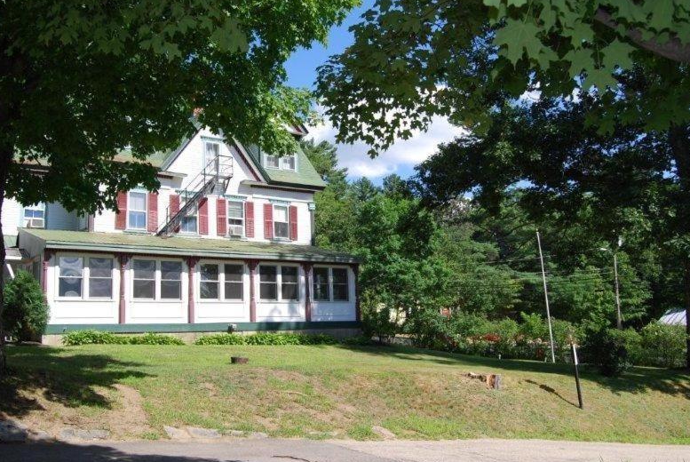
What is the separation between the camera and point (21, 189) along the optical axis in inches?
506

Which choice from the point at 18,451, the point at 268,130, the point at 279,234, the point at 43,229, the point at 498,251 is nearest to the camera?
the point at 18,451

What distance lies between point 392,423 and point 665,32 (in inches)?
437

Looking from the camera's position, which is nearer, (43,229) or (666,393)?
(666,393)

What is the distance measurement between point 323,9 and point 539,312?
51.4 metres

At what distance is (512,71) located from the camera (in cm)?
670

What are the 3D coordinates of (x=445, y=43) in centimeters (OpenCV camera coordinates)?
(114, -213, 732)

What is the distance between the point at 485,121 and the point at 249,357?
43.4ft

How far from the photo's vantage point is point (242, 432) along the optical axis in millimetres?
11775

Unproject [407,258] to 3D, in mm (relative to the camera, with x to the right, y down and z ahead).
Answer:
(3790, 1652, 39382)

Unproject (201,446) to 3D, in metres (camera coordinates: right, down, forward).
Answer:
(-2.32, 3.48, 10.43)

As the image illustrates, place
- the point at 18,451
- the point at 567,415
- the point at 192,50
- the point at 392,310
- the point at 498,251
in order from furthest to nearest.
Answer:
the point at 498,251
the point at 392,310
the point at 567,415
the point at 192,50
the point at 18,451

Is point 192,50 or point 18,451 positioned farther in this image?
point 192,50

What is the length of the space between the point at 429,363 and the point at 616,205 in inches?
312

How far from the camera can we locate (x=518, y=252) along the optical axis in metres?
68.1

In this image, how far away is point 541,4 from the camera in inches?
169

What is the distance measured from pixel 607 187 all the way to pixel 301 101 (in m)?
11.2

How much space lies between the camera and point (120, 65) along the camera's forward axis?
1022cm

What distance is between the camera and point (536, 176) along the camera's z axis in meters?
22.5

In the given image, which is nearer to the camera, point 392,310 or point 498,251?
point 392,310

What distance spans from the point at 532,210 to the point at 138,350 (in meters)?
14.7

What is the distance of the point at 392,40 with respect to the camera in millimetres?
7233

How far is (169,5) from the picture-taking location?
269 inches
